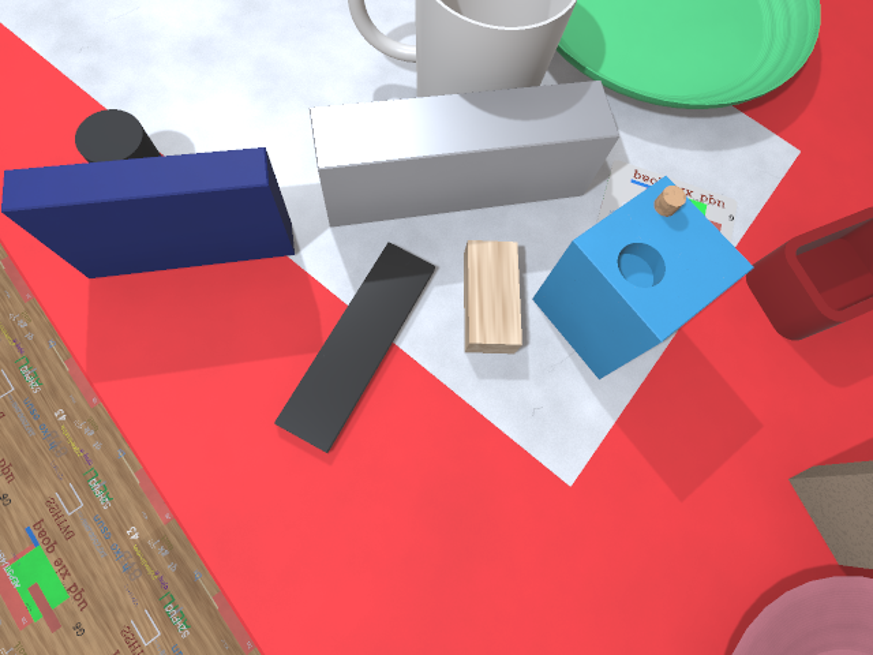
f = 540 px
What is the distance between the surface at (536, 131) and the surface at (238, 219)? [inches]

6

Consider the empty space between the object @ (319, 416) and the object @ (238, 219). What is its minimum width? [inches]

2

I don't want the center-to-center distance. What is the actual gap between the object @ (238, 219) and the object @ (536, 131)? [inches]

1

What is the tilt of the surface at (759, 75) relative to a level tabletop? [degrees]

28

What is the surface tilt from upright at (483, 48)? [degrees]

2

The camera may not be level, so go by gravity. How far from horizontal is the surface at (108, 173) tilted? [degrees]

0

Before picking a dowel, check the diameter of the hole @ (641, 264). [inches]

1

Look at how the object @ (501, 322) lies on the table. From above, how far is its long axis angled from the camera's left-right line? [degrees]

90

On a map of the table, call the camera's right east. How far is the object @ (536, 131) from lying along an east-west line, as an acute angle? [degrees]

11

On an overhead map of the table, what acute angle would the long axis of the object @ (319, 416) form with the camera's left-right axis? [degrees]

62

